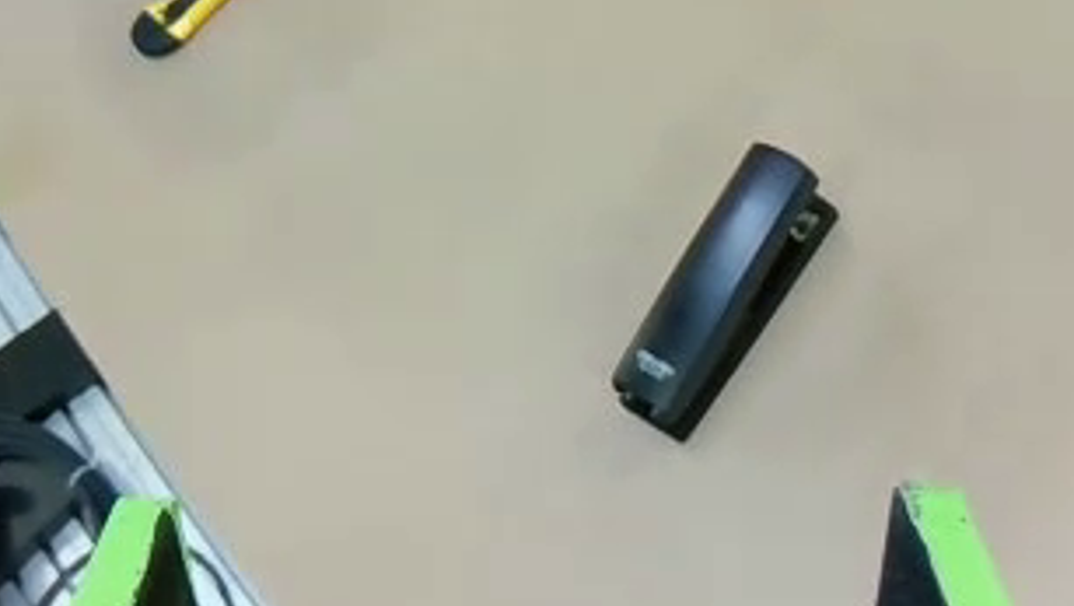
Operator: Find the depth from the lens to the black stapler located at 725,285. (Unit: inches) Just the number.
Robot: 19
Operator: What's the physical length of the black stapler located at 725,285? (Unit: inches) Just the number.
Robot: 5
